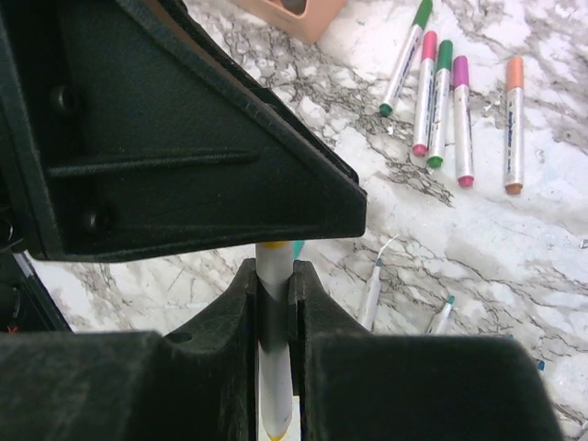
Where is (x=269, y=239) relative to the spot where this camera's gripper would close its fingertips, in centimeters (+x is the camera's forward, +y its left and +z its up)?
(-4.8, 0.0, 1.3)

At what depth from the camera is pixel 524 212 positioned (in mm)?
299

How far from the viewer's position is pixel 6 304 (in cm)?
42.3

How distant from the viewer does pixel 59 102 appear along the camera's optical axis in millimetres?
81

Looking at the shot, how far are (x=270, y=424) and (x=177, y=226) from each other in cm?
9.5

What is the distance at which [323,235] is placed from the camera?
0.338 ft

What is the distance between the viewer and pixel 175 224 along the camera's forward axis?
100 mm

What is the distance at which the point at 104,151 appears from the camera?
0.092 metres

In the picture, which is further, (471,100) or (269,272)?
(471,100)

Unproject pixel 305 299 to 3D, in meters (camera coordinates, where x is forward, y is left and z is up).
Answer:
(0.099, -0.003, -0.021)

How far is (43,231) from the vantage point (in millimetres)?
84

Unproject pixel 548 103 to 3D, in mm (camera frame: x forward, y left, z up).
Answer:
(309, -218, 103)

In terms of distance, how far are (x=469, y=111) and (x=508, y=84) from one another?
0.037 metres

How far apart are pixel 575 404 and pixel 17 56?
0.366 meters

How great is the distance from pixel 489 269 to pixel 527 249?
0.034 metres

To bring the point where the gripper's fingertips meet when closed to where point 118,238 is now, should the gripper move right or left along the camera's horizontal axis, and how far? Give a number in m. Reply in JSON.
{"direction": "left", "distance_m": 0.040}

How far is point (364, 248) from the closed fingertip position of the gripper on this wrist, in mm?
197

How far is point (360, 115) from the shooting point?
0.359 meters

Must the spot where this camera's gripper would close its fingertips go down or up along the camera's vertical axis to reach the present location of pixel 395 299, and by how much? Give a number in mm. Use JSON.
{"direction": "down", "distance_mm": 49}

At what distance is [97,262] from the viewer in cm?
9.1

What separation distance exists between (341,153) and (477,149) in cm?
12.3

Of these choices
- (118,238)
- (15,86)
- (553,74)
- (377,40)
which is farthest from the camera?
(377,40)

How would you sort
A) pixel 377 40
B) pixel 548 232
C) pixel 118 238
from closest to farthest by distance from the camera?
pixel 118 238 → pixel 548 232 → pixel 377 40

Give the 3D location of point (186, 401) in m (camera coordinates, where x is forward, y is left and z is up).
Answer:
(0.050, 0.015, -0.025)

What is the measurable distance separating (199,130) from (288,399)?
107 mm

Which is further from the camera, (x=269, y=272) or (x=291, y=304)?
(x=269, y=272)

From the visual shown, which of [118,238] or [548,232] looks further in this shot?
[548,232]
